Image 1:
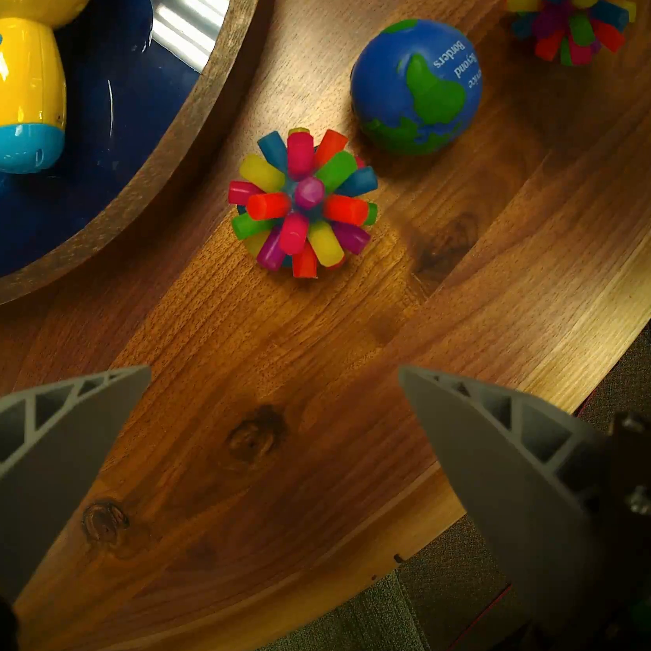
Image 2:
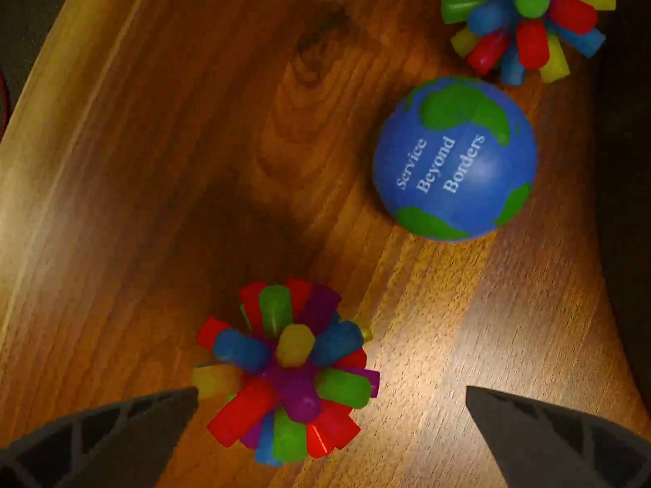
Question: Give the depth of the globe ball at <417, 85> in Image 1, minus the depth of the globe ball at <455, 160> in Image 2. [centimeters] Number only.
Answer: 2.3

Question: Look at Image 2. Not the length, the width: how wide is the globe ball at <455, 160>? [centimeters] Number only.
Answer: 6.0

